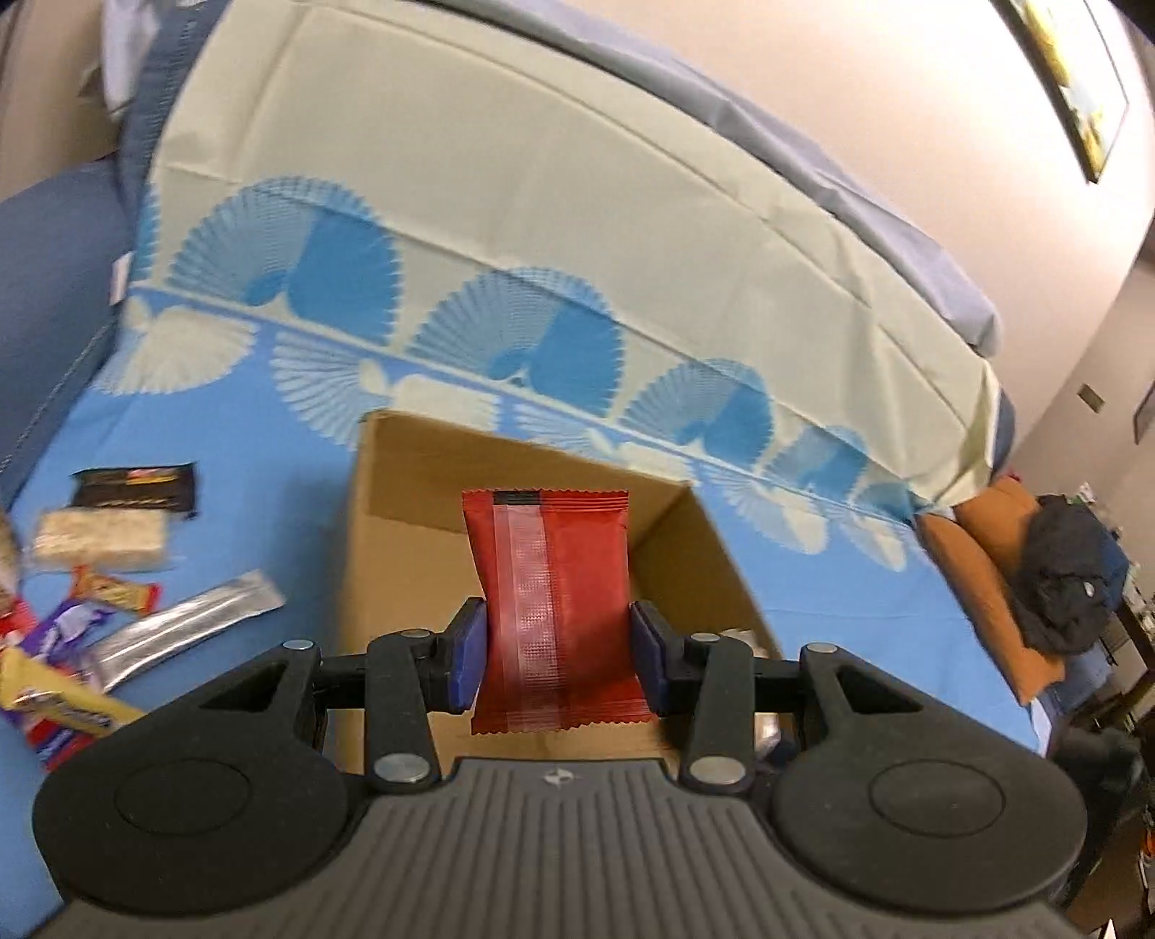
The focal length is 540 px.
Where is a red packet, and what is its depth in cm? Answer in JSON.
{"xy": [551, 562], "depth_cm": 15.8}
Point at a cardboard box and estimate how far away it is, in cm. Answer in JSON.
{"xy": [411, 572], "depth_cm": 38.8}
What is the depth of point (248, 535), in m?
0.367
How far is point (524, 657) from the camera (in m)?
0.147
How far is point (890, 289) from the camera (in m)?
0.758
